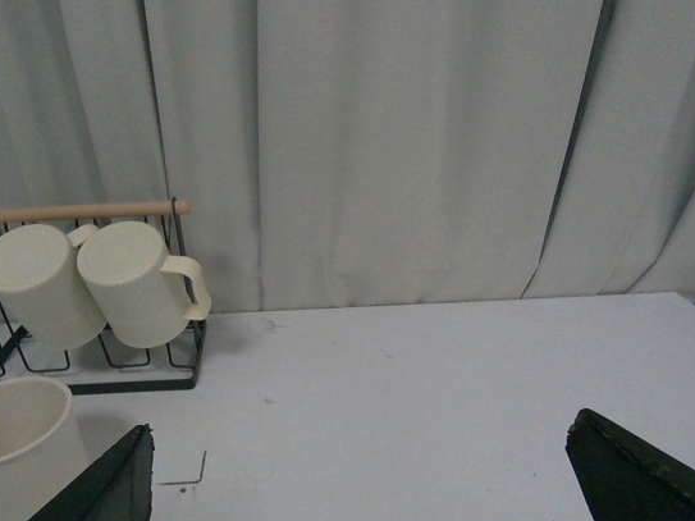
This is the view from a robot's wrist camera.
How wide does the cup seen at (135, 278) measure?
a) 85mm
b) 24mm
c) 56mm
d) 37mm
a) 85mm

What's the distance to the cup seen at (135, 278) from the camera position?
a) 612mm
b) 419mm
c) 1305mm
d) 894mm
b) 419mm

